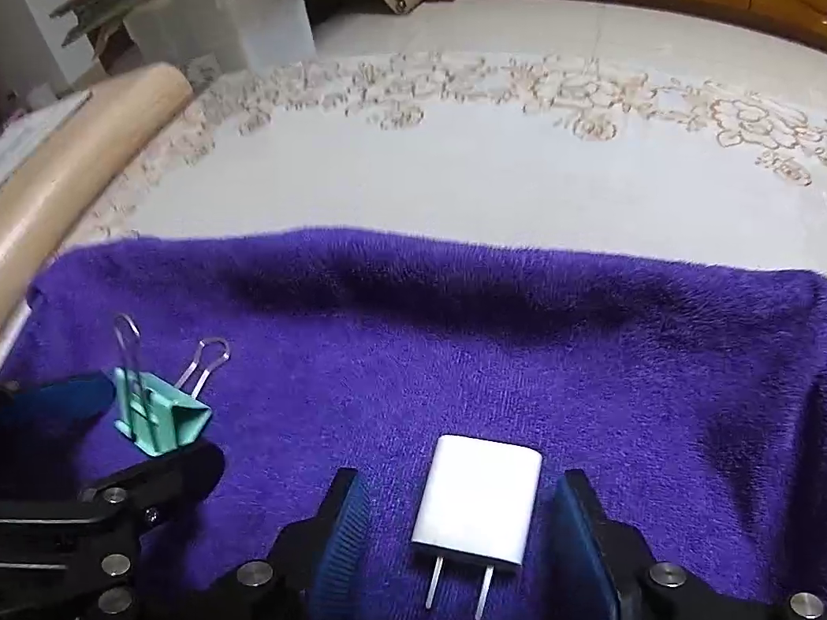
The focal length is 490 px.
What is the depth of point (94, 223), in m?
0.267
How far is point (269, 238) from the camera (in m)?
0.160
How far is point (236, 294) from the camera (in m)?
0.172
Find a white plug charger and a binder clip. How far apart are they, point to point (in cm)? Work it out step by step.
White plug charger: pixel (479, 490), depth ≈ 11.0 cm
Binder clip: pixel (159, 416), depth ≈ 14.4 cm
Gap across the image ≈ 10.9 cm
Depth gap = 14.4 − 11.0 = 3.4 cm
Distance = √(gap across the image² + depth gap²) = √(10.9² + 3.4²) = 11.4 cm
